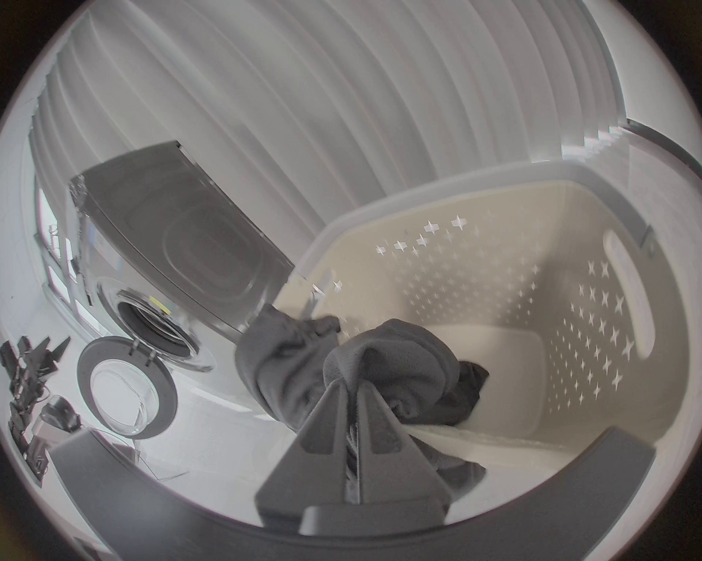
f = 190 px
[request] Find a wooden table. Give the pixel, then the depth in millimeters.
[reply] Not visible
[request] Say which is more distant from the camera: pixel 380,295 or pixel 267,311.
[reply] pixel 380,295
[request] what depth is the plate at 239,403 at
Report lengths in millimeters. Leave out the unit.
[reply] Not in view
